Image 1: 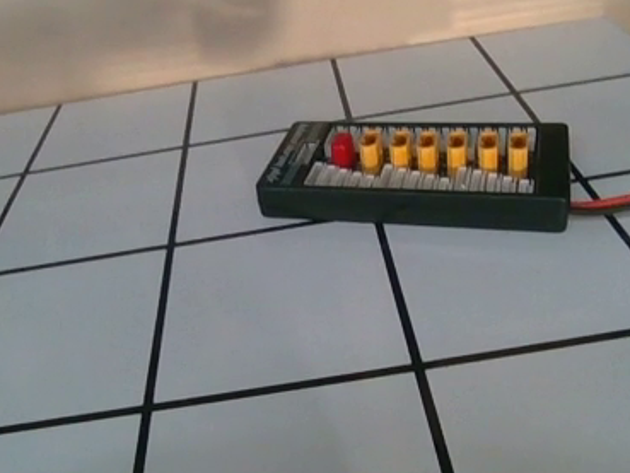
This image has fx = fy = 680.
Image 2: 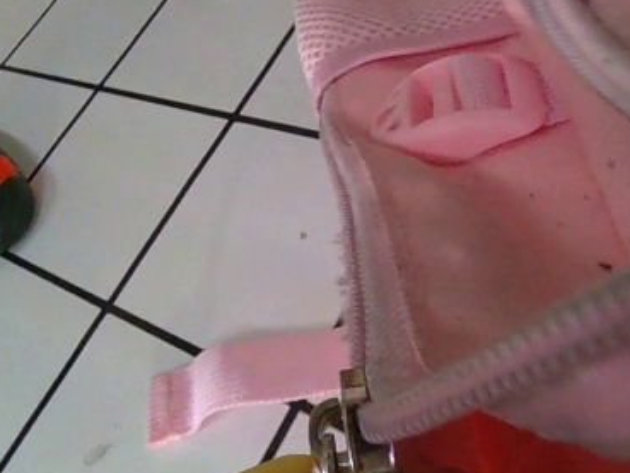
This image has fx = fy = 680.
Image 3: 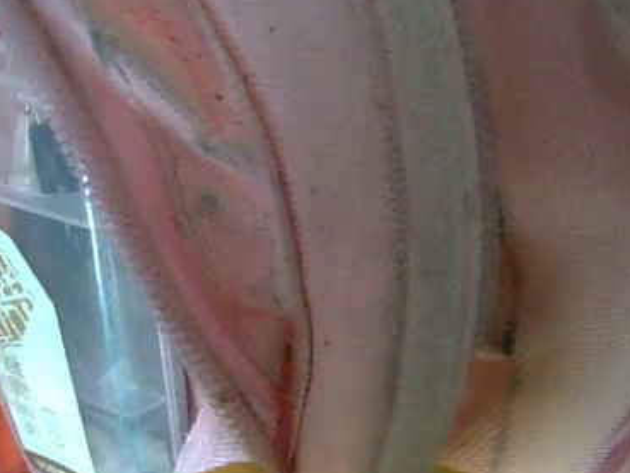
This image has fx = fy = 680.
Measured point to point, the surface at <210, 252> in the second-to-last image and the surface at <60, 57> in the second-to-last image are 20 cm apart.
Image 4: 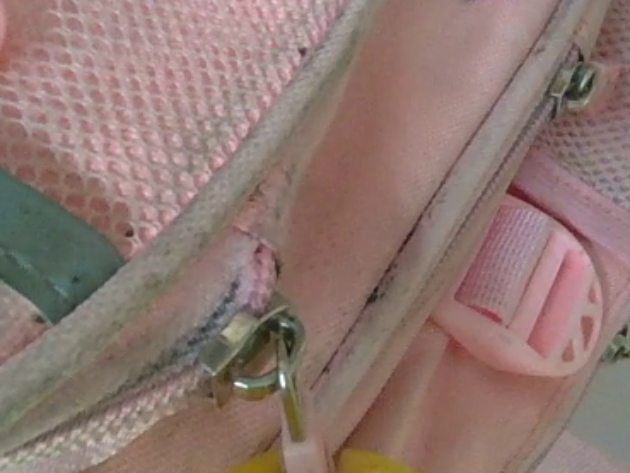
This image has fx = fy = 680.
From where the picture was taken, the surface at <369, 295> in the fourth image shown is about 11 cm away.
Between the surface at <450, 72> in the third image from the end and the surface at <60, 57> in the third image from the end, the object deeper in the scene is the surface at <60, 57> in the third image from the end.
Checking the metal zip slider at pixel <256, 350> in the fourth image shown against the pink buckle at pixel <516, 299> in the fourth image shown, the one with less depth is the metal zip slider.
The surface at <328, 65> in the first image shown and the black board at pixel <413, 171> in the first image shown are 19 cm apart.
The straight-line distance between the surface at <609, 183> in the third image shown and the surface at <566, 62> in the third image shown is 2 cm.
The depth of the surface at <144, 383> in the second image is 25 cm.
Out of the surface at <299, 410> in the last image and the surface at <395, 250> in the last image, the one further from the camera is the surface at <395, 250> in the last image.
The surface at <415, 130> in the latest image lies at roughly 12 cm from the camera.
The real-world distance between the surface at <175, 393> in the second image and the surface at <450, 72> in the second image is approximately 14 cm.
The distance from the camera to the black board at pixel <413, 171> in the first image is 32 cm.
